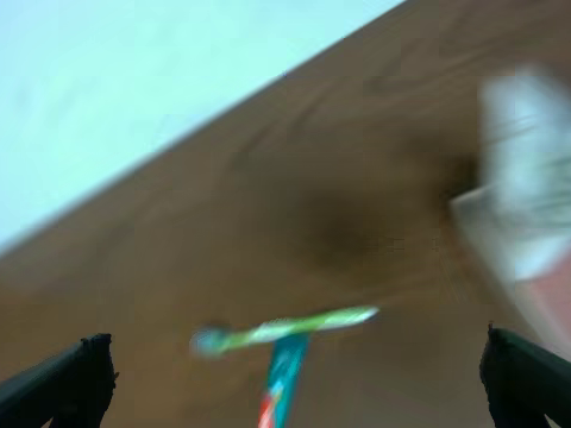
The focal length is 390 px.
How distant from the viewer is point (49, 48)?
40.7 centimetres

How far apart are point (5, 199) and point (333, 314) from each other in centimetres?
49.8

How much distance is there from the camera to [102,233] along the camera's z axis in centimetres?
56.0

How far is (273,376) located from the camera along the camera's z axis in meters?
0.369

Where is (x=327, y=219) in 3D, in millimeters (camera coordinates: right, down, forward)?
(47, 6, 426)

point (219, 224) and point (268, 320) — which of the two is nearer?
point (268, 320)

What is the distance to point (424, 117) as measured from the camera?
16.89 inches

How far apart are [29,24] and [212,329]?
0.365m

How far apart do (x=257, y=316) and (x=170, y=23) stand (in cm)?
33.6

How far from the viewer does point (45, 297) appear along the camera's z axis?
1.822 feet

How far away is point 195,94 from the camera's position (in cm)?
51.3

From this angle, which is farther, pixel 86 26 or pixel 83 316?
pixel 83 316

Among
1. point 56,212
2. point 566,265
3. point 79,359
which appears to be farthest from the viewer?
point 56,212

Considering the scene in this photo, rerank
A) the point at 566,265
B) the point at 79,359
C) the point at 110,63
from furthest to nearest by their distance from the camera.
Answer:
the point at 110,63
the point at 566,265
the point at 79,359

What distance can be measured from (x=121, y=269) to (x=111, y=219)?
88 mm

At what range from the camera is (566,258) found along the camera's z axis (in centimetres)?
32.0

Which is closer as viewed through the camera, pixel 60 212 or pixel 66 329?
pixel 66 329

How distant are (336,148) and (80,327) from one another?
1.323 feet

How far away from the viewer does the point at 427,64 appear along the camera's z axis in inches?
17.87

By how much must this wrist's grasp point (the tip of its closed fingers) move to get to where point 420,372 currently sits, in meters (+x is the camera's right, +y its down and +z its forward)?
(0.117, 0.104, 0.236)

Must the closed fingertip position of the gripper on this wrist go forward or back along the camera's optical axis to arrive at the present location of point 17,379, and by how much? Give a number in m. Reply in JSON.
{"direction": "back", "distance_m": 0.026}

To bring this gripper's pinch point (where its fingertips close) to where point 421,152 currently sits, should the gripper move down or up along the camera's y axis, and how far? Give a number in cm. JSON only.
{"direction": "up", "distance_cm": 10.0}

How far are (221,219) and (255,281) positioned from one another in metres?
0.097

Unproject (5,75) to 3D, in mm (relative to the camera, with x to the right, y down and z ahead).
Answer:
(-301, -149, 414)

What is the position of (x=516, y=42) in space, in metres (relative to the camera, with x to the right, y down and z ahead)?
(0.255, -0.190, 0.419)

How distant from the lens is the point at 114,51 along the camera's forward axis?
1.415 ft

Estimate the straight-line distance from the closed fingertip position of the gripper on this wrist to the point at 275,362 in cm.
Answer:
30.3
